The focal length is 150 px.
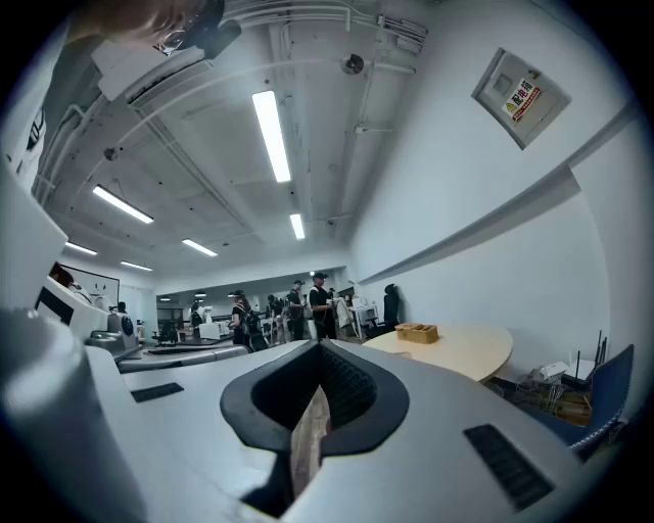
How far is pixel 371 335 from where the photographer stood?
7.807 ft

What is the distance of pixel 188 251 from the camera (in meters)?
4.34

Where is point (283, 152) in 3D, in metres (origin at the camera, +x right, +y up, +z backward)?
(-0.476, 1.232, -1.506)

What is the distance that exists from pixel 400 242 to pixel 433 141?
4.321 ft

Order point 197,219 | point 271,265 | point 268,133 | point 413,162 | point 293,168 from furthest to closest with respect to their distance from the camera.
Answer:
point 271,265 > point 197,219 > point 293,168 > point 413,162 > point 268,133

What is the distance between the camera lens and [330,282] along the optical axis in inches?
219.88

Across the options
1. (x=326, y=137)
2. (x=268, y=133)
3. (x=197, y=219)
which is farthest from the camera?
(x=197, y=219)

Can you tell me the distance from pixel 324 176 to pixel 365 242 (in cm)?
163.1

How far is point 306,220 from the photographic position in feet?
12.49

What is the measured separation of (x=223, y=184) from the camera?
7.758 feet

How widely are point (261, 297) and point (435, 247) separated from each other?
4989 mm

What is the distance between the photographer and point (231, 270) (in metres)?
4.47

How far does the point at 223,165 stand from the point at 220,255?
3342mm

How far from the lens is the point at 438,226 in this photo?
131.6 centimetres

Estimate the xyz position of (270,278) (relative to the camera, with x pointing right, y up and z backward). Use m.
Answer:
(-1.721, -0.525, -4.628)

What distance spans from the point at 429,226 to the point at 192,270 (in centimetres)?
631.8

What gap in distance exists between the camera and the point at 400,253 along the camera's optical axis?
2107 millimetres

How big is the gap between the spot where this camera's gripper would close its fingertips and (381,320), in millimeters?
3731

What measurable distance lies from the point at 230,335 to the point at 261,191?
8.993 ft

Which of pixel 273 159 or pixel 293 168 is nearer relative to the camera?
pixel 273 159

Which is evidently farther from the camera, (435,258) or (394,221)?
(394,221)

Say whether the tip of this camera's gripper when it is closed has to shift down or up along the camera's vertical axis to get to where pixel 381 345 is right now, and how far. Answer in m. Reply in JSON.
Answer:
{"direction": "down", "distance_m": 0.572}

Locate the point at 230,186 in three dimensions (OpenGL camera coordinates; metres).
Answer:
(-1.785, 1.410, -2.465)

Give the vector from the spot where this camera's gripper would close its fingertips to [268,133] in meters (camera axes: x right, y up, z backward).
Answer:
(-0.571, 1.345, -1.132)

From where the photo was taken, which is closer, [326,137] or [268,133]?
[268,133]

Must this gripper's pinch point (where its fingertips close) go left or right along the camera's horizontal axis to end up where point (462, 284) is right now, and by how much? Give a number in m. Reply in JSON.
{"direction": "right", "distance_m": 1.381}

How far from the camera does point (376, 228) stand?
269.2 cm
